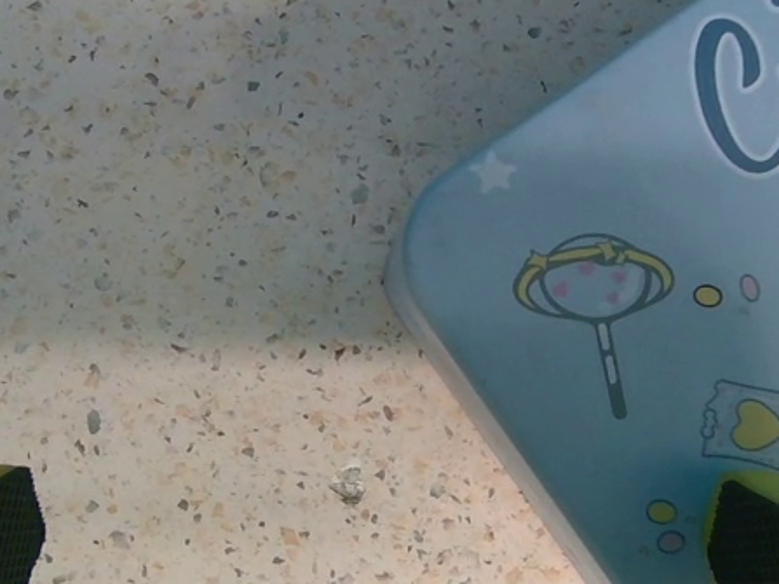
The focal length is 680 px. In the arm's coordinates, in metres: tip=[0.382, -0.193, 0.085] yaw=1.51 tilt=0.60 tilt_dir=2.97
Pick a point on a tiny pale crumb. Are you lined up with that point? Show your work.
Tiny pale crumb: pixel (351, 485)
Spot straight below the gripper: (348, 431)
Gap right in the image ≈ 0.001 m
Gap up in the image ≈ -0.012 m
Image right, in the arm's axes = (cos(yaw), sin(yaw)) = (cos(1.51), sin(1.51)) = (0.061, 0.998)
Image up, in the arm's axes = (-sin(yaw), cos(yaw)) = (-0.998, 0.061)
Move = gap right × image right + gap up × image up = 0.001 × (0.061, 0.998) + (-0.012) × (-0.998, 0.061) = (0.012, 0.000) m
Target = tip + move = (0.382, -0.193) + (0.012, 0.000) = (0.394, -0.193) m
Distance to move = √(0.012² + 0.000²) = 0.012 m
Lined up (within 0.02 m)? 0.012 < 0.02, so yes
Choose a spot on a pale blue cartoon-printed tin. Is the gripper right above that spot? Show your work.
Pale blue cartoon-printed tin: pixel (708, 274)
Spot straight below the gripper: (348, 431)
Gap right in the image ≈ 0.051 m
Gap up in the image ≈ 0.032 m
Image right, in the arm's axes = (cos(yaw), sin(yaw)) = (cos(1.51), sin(1.51)) = (0.061, 0.998)
Image up, in the arm's axes = (-sin(yaw), cos(yaw)) = (-0.998, 0.061)
Move = gap right × image right + gap up × image up = 0.051 × (0.061, 0.998) + 0.032 × (-0.998, 0.061) = (-0.029, 0.053) m
Target = tip + move = (0.382, -0.193) + (-0.029, 0.053) = (0.353, -0.140) m
Distance to move = √((-0.029)² + 0.053²) = 0.060 m
Lined up (within 0.02 m)? 0.060 ≥ 0.02, so no
